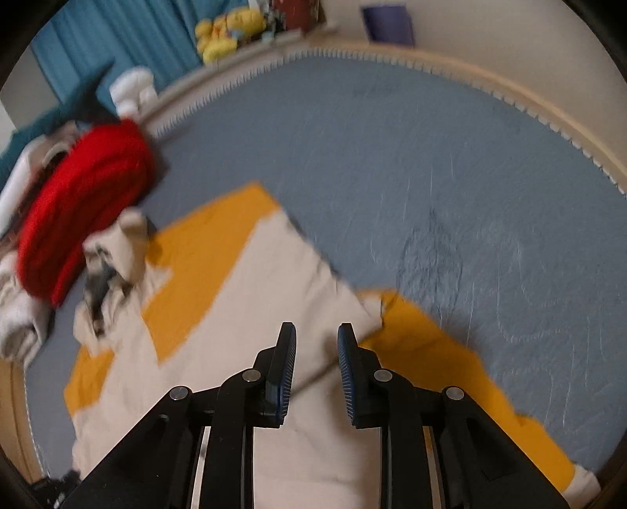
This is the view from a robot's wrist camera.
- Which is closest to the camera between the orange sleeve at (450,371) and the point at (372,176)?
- the orange sleeve at (450,371)
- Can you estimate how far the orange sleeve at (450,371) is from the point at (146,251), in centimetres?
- 40 centimetres
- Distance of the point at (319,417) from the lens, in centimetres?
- 18 centimetres
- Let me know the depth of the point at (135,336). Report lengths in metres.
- 0.26 metres
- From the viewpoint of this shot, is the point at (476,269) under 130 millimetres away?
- no
